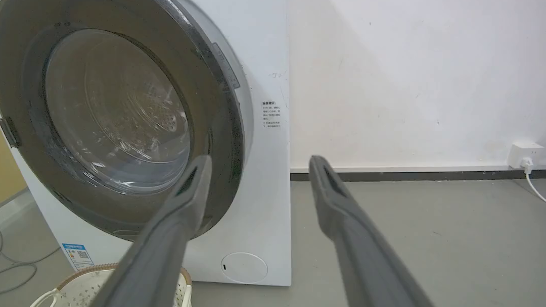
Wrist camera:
Operator: In three-dimensional space, how far apart are the white wall socket seen at x=526, y=152 and the point at x=532, y=168, in m? Return JSON.
Robot: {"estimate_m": 0.076}
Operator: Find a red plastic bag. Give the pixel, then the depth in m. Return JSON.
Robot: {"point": null, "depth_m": null}
Operator: Nearer to camera: the point at x=315, y=30, or the point at x=491, y=165? Return JSON.
Robot: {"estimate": "point at x=315, y=30"}
